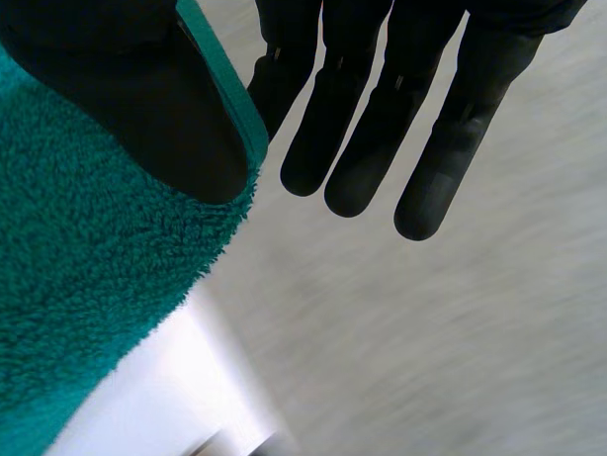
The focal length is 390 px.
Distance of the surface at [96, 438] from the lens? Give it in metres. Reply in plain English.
It's about 0.338 metres away.
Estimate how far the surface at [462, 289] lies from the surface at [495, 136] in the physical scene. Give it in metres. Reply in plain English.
They're about 0.218 metres apart.
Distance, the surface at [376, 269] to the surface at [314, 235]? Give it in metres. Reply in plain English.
I get 0.102 metres.
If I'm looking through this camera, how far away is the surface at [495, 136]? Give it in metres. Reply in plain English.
Depth: 0.532 metres.
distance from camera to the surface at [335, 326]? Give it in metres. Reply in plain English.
That's 0.591 metres.
